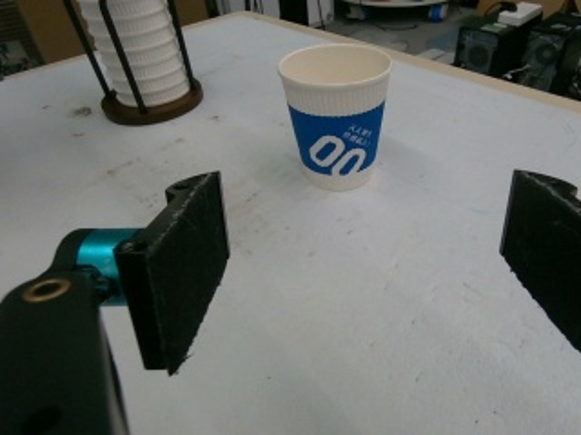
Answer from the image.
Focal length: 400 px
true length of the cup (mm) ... 111
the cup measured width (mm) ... 64
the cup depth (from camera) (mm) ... 262
